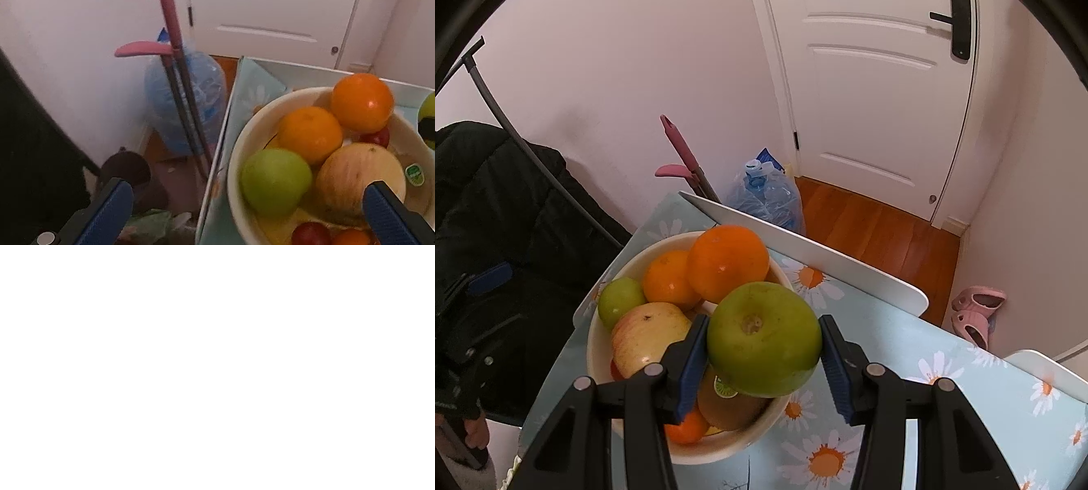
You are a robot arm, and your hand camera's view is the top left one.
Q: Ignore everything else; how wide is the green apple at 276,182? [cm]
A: Roughly 5.6cm.
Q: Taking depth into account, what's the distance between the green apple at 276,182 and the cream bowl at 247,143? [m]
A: Roughly 0.055m.
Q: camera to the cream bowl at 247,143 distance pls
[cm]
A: Roughly 23.3cm.
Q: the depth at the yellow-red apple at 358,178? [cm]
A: Roughly 16.7cm.
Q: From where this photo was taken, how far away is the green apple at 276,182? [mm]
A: Roughly 187mm.
